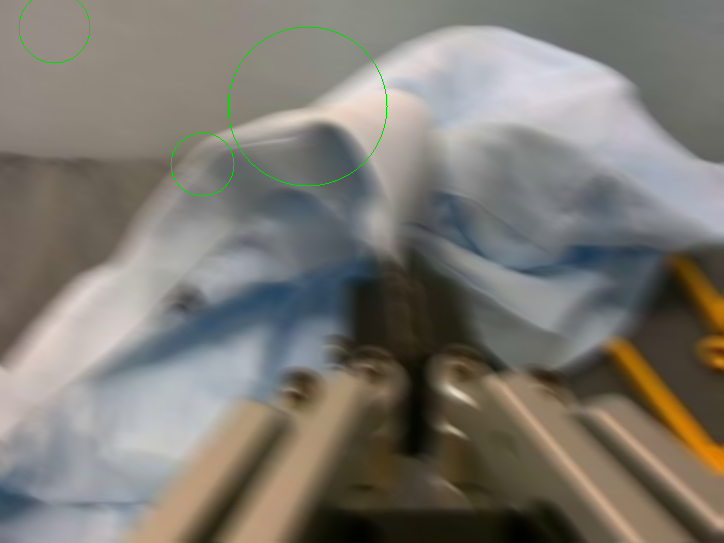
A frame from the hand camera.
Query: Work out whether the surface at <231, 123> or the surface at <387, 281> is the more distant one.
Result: The surface at <231, 123>
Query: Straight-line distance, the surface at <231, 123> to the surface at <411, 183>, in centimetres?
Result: 45.6 cm
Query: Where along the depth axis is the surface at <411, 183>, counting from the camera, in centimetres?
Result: 14.4 cm
